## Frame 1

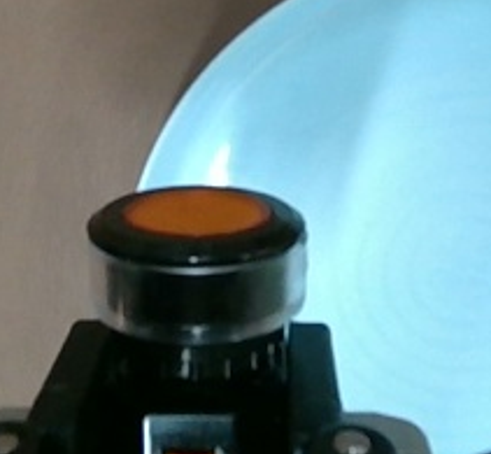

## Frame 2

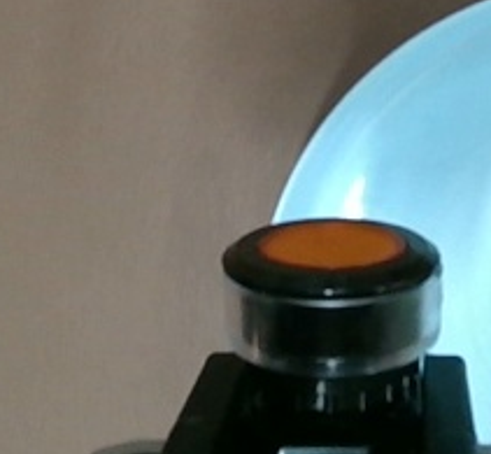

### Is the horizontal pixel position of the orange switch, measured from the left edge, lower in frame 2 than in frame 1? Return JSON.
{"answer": "no"}

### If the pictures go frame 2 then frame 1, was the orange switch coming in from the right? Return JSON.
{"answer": "yes"}

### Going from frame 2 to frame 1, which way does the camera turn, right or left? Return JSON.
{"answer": "right"}

